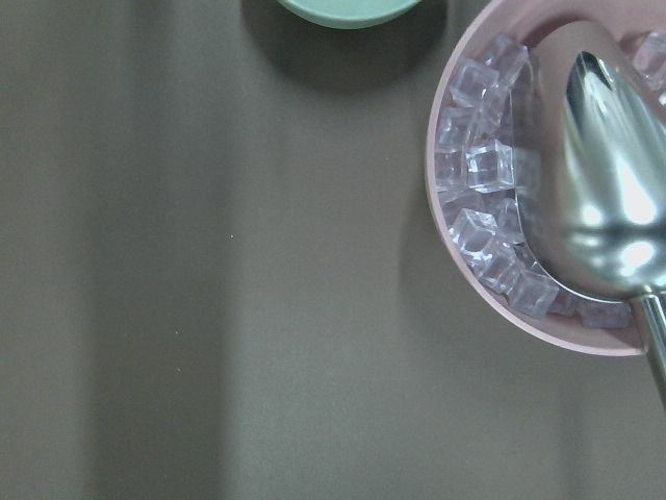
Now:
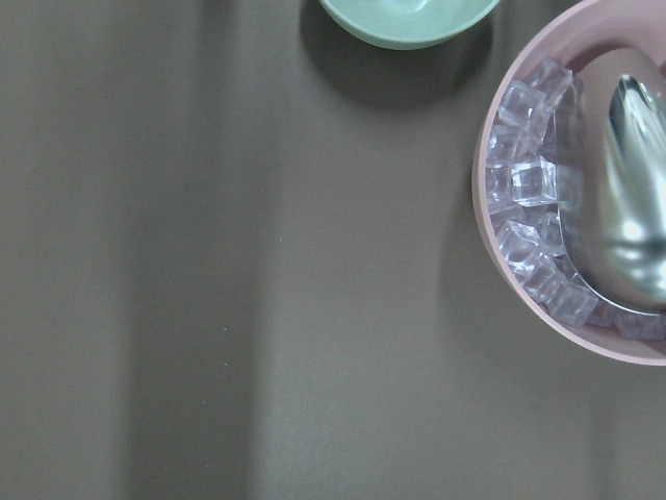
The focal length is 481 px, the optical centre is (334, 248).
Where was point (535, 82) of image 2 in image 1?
[489, 60]
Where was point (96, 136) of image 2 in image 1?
[27, 132]
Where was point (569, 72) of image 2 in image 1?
[524, 48]
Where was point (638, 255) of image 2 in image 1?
[598, 242]
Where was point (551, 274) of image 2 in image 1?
[510, 263]
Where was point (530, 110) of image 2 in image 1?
[483, 91]
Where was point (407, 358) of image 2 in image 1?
[369, 354]
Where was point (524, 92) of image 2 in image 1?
[478, 71]
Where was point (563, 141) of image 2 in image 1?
[520, 122]
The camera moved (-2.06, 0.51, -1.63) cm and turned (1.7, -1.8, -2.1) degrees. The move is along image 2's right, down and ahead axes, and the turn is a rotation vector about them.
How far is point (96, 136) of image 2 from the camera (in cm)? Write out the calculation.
Match in image 1: (27, 132)
Lens distortion: small
Corrected for the turn = (27, 132) rotated by (-1.7, 1.8, 2.1) degrees = (54, 138)
Disparity in x = 54 − 96 = -42 px
Pixels from centre = 54 − 334 = -280 px
Depth = (focal length × move right − pixels from centre × move ahead) ÷ disparity = (481 × (-2.06) − (-280) × (-1.63)) ÷ (-42) = (-990.86 − 456.4) ÷ (-42) = -1447.26 ÷ (-42) = 34.5 cm
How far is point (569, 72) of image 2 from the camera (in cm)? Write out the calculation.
Match in image 1: (524, 48)
Lens distortion: small
Corrected for the turn = (524, 48) rotated by (-1.7, 1.8, 2.1) degrees = (546, 69)
Disparity in x = 546 − 569 = -23 px
Pixels from centre = 546 − 334 = 212 px
Depth = (focal length × move right − pixels from centre × move ahead) ÷ disparity = (481 × (-2.06) − 212 × (-1.63)) ÷ (-23) = (-990.86 − (-345.56)) ÷ (-23) = -645.3 ÷ (-23) = 28.1 cm
